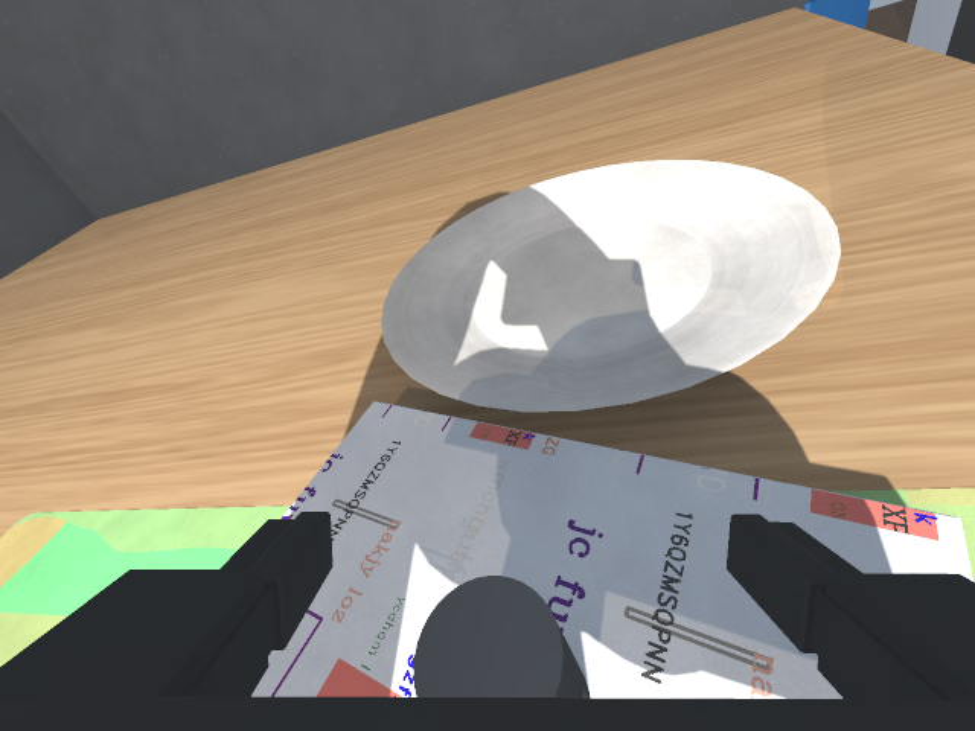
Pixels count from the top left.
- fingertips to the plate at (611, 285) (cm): 18.3
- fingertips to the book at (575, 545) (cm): 4.3
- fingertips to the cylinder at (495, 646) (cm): 2.2
